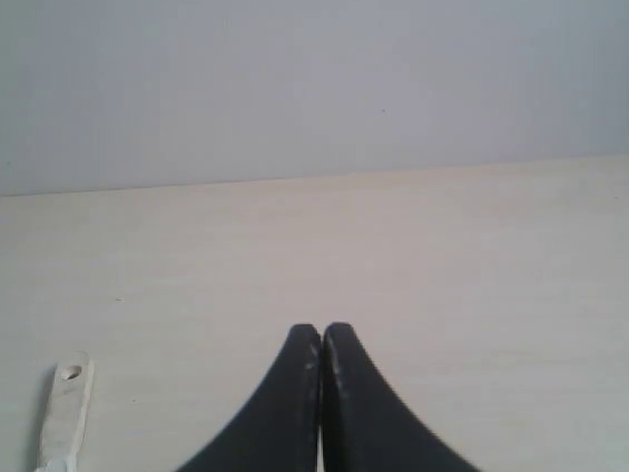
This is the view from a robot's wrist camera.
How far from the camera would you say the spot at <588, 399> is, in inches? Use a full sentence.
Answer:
The estimated depth of the spot at <588, 399> from the camera is 14.5 in.
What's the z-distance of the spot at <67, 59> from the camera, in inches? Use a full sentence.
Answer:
From where the picture was taken, the spot at <67, 59> is about 23.8 in away.
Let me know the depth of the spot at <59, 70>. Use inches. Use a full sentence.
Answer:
Along the camera's viewing axis, the spot at <59, 70> is 24.1 in out.
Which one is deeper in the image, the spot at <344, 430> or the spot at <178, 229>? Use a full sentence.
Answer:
Comparing how far the spot at <178, 229> and the spot at <344, 430> are from the camera, the farther is the spot at <178, 229>.
